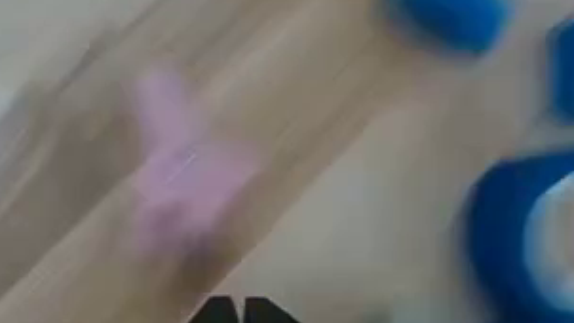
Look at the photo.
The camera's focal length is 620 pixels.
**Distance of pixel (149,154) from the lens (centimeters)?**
18.8 cm.

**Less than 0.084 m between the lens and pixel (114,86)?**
No.

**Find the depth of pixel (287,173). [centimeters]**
20.5 cm.

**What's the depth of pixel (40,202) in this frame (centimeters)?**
17.4 cm.

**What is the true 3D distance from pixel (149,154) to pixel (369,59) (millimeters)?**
84 mm.

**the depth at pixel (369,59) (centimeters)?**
22.2 cm.

